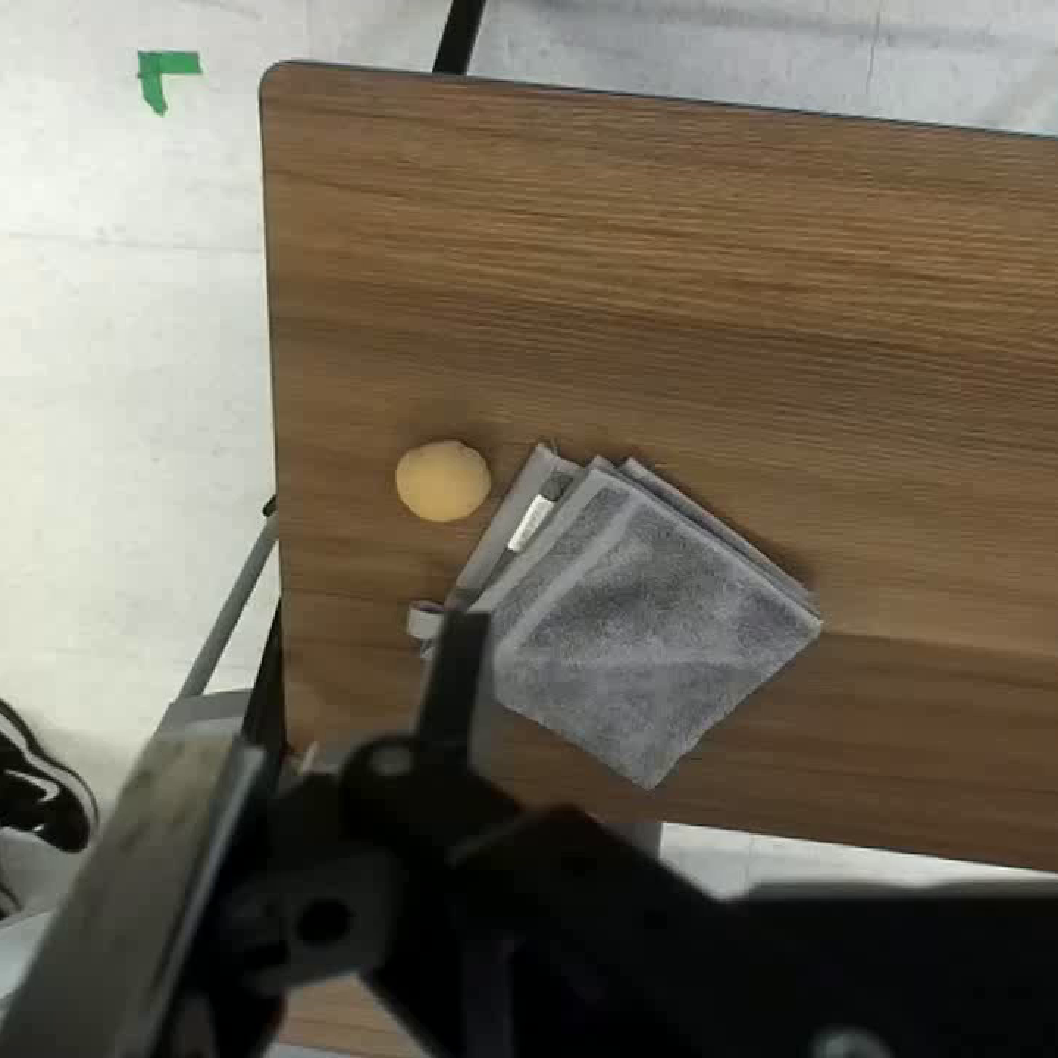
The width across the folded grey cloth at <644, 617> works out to 16.5 centimetres.
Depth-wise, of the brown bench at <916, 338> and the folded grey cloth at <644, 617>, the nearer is the brown bench.
